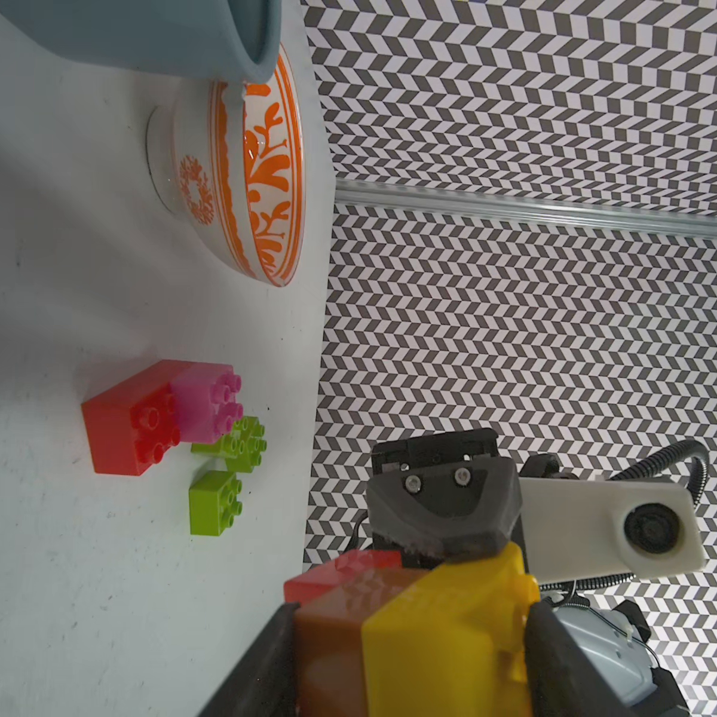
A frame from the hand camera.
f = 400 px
Q: whats the distance to the bowl at column 225, row 140 from the gripper fingers
Reply in plain English.
A: I estimate 18.4 cm.
